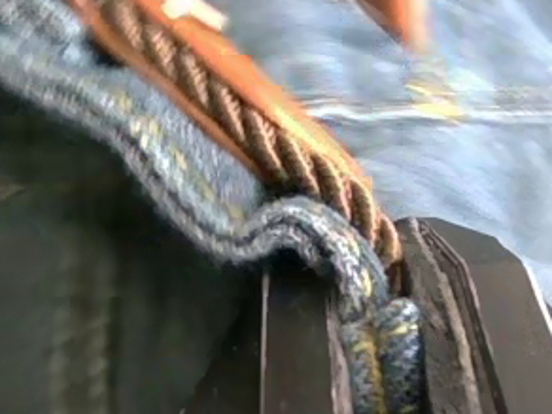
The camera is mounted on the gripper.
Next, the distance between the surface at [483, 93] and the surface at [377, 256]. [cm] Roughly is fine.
Around 15 centimetres.
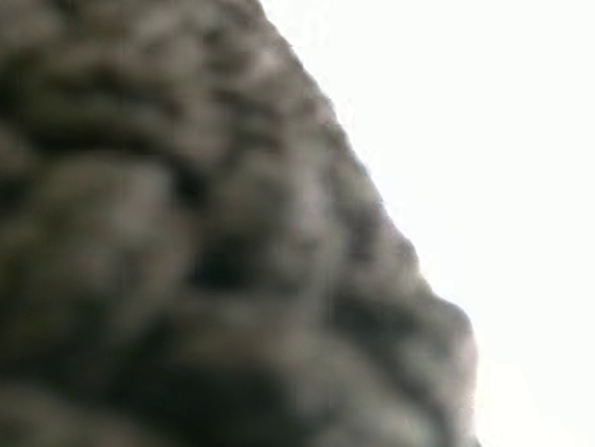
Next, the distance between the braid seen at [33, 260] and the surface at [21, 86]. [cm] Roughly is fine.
Around 2 centimetres.
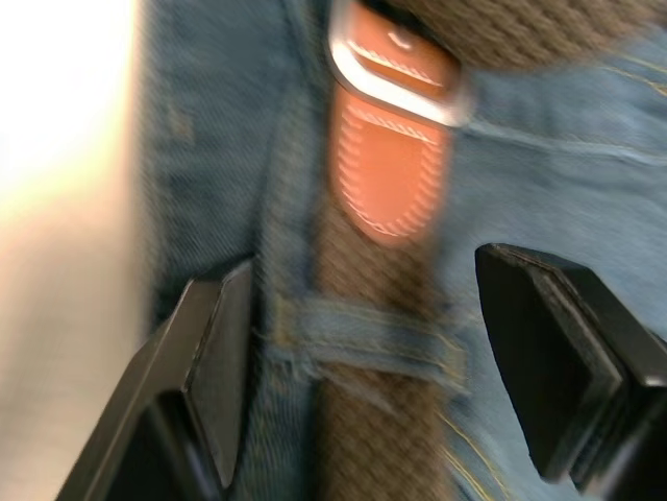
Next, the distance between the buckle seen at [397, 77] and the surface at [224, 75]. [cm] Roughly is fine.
Around 4 centimetres.
